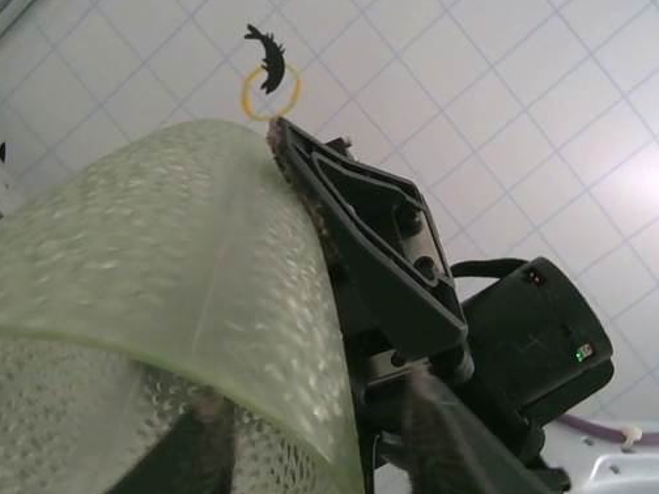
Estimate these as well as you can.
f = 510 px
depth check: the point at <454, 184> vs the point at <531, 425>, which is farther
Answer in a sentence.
Checking the point at <454, 184> against the point at <531, 425>, the farther from the camera turns out to be the point at <454, 184>.

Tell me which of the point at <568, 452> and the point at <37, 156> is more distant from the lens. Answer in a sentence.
Of the point at <568, 452> and the point at <37, 156>, the camera is farther from the point at <37, 156>.

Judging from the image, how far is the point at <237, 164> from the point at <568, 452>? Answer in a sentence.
In the real scene, the point at <237, 164> and the point at <568, 452> are separated by 0.270 metres, point to point.

